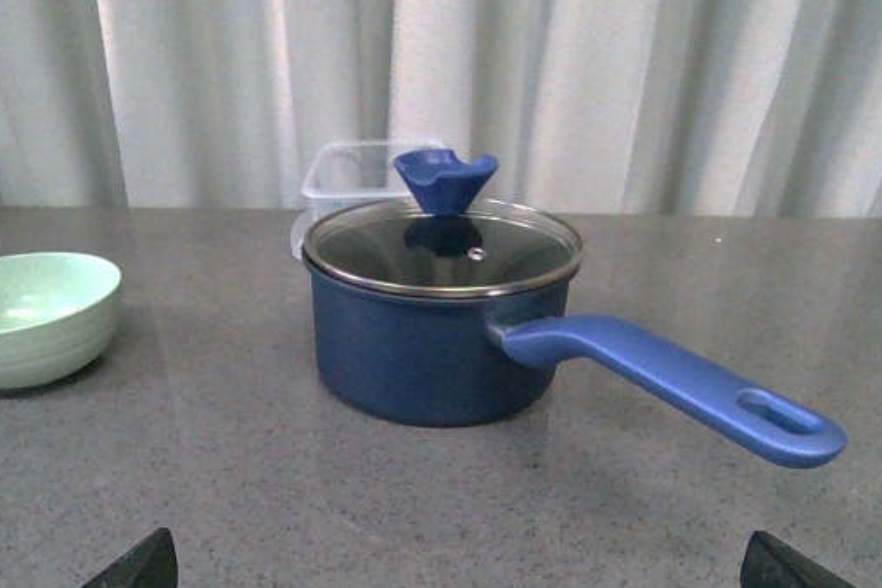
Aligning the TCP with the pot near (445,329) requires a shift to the right.
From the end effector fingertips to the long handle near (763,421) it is seven inches.
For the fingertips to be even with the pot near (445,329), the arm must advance ten inches.
